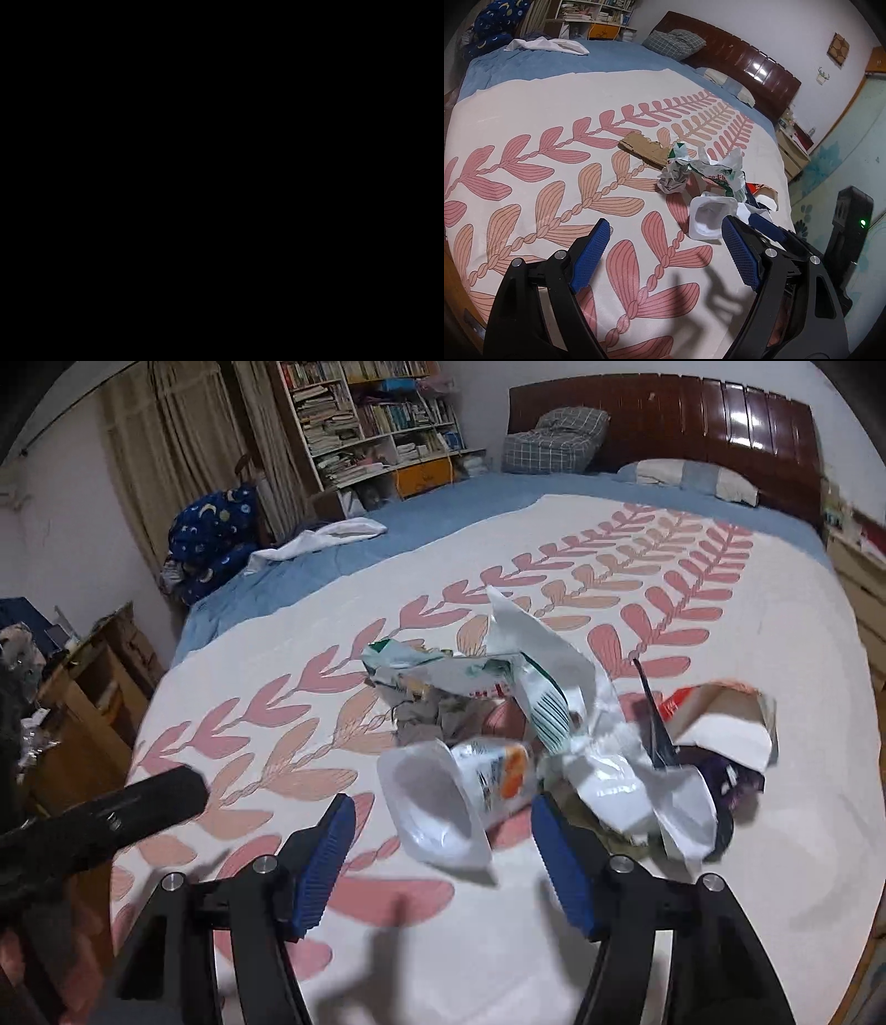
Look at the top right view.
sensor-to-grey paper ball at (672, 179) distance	254 millimeters
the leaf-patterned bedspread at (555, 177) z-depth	200 millimeters
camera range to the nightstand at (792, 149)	1393 millimeters
